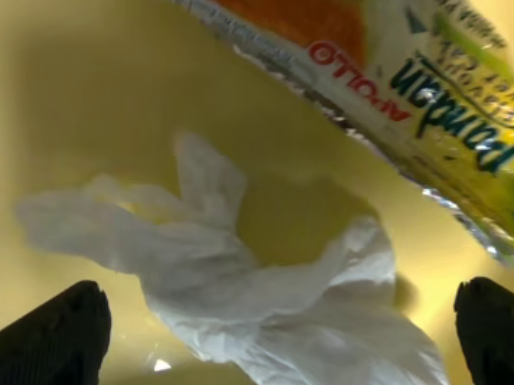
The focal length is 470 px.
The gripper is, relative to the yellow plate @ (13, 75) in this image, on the right.
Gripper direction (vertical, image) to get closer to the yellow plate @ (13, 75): up.
